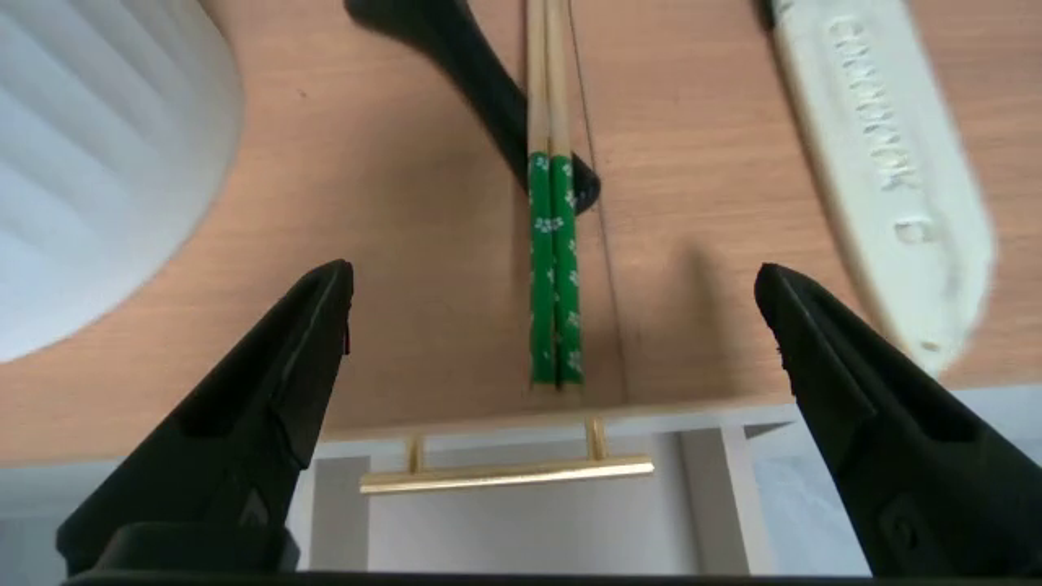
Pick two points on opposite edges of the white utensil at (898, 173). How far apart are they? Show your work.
Real size ≈ 4.5 cm
Opposite edges: (823, 200), (962, 151)
Apparent size = √((962 − 823)² + (200 − 151)²) = 147 px
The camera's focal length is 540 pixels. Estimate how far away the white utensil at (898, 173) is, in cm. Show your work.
Depth = focal length × real size ÷ apparent size = 540 × 4.5 ÷ 147 = 16.5 cm
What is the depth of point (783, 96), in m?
0.187
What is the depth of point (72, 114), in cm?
13.8
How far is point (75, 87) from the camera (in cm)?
13.7
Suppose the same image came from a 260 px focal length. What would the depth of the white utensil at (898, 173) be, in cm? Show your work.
Depth = focal length × real size ÷ apparent size = 260 × 4.5 ÷ 147 = 8.0 cm
